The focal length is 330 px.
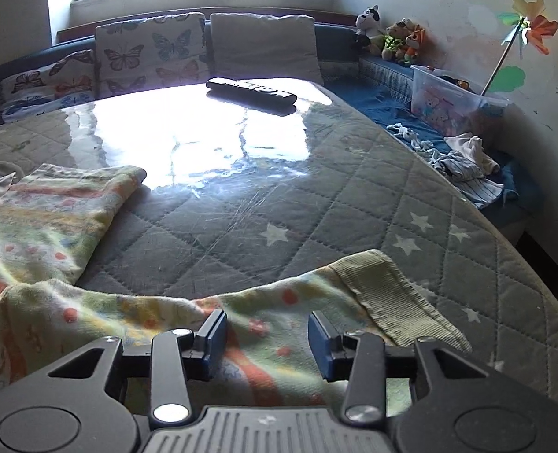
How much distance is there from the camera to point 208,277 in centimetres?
20.6

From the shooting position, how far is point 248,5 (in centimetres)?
214.1

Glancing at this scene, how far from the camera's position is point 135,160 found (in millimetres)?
324

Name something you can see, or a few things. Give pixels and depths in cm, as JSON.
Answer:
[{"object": "quilted grey table", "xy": [245, 220], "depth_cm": 25.3}, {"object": "plastic box", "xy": [452, 104], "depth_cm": 116.8}, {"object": "black remote", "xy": [252, 91], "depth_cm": 48.3}]

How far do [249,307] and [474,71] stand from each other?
5.494 ft

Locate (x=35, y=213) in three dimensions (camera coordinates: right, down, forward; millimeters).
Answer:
(-218, -14, 235)

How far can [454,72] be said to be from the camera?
1.39 meters

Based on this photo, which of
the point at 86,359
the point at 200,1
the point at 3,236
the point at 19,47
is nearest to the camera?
the point at 86,359

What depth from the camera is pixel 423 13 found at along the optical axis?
4.771 ft

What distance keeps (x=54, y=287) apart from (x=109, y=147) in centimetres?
25.3

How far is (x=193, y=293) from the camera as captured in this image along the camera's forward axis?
0.20 m

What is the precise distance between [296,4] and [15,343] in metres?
2.85

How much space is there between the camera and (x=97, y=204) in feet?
0.80

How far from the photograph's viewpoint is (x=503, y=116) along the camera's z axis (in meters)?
1.13

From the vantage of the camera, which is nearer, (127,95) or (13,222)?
(13,222)

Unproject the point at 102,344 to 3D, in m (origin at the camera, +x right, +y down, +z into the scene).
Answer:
(-0.049, 0.033, 0.077)

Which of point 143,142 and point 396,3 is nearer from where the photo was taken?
point 143,142

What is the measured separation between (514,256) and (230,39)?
175.3 cm
